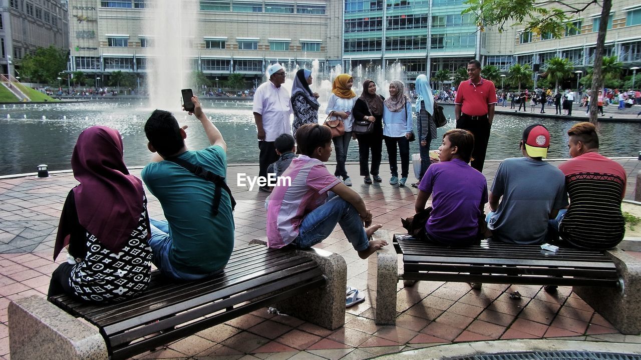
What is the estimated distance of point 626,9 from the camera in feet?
176

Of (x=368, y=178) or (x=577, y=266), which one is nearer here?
(x=577, y=266)

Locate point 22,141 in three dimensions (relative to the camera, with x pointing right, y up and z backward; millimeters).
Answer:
(-9797, 1252, -16984)

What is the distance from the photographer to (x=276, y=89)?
25.3ft

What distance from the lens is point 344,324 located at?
3.70m

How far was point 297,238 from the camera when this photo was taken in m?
3.78

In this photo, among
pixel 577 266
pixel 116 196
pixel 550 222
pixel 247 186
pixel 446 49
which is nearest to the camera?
pixel 116 196

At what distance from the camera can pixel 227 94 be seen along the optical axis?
260 ft

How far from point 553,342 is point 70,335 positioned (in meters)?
2.90

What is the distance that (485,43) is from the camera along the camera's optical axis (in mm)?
78438

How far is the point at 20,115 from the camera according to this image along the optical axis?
30.2m

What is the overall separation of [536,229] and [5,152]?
14715 mm

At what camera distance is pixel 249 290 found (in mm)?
3092

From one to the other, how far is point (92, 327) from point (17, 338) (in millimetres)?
630

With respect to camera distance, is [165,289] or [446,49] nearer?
[165,289]

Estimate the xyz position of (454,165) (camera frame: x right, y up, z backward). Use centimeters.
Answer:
(103, 11, -396)

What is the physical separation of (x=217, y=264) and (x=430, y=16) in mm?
79920

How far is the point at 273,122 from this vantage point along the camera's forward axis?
7.71m

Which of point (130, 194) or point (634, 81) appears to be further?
point (634, 81)

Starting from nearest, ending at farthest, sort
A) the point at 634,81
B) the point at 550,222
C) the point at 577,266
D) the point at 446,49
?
the point at 577,266, the point at 550,222, the point at 634,81, the point at 446,49

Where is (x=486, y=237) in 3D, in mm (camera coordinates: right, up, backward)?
(1295, -449, -4027)

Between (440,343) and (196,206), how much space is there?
5.95 ft

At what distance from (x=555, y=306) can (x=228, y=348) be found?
8.49 feet
